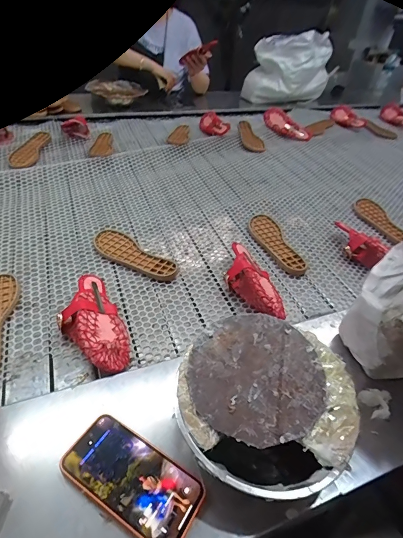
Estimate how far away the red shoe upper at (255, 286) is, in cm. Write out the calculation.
Opposite edges: (233, 242), (284, 319)
True span: about 18.8 cm
Apparent span = sqrt((284 - 233)^2 + (319 - 242)^2) = 92 px
Focal length: about 340 px
Depth = focal length * true span / apparent span = 340 * 18.8 / 92 = 69.5 cm
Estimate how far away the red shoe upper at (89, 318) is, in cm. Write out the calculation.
Opposite edges: (79, 278), (126, 369)
True span: about 17.3 cm
Apparent span = sqrt((126 - 79)^2 + (369 - 278)^2) = 102 px
Depth = focal length * true span / apparent span = 340 * 17.3 / 102 = 57.7 cm
